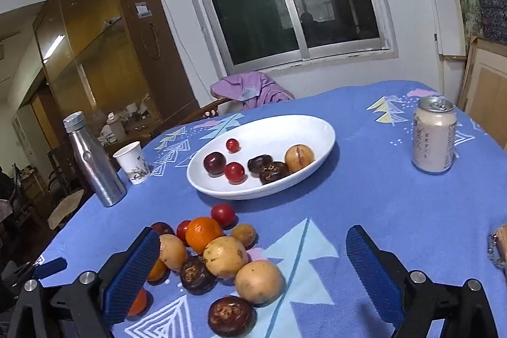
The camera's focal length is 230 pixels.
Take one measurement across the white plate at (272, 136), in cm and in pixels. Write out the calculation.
Actual span ≈ 24.6 cm
Opposite edges: (189, 182), (335, 133)
Apparent span = √((335 − 189)² + (182 − 133)²) = 154 px
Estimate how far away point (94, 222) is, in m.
0.401
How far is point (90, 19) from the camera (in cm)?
102.0
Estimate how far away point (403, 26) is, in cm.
98.3
